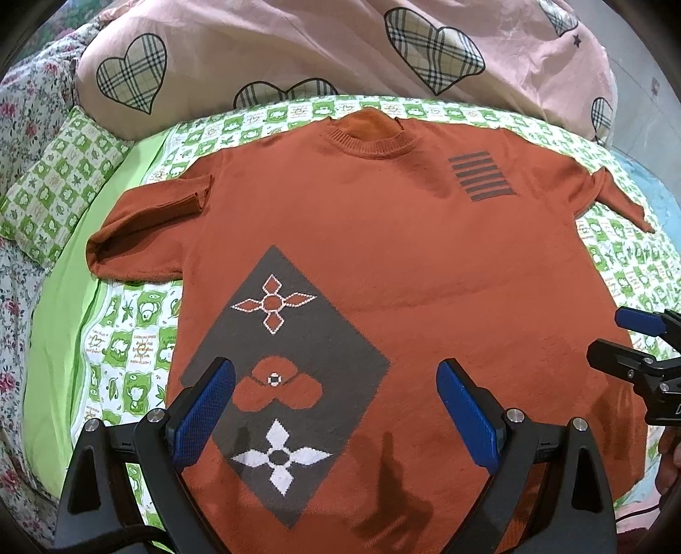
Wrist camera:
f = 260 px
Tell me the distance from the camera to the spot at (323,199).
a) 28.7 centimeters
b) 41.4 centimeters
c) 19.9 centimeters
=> a) 28.7 centimeters
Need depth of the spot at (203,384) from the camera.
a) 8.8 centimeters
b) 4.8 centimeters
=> a) 8.8 centimeters
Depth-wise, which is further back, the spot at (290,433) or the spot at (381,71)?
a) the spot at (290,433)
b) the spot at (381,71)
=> b) the spot at (381,71)
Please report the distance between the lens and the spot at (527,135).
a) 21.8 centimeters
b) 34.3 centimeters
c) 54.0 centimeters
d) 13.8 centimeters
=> b) 34.3 centimeters
